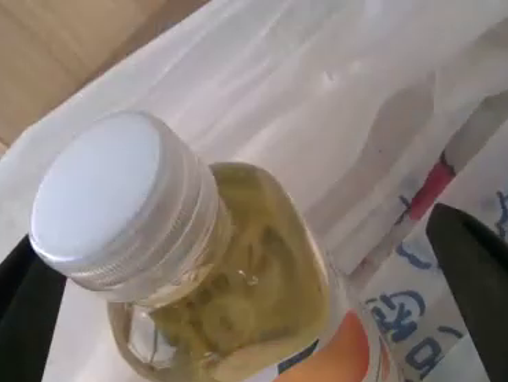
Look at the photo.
range to the white shopping bag	0.258 m
required jaw opening for the white cap	0.034 m
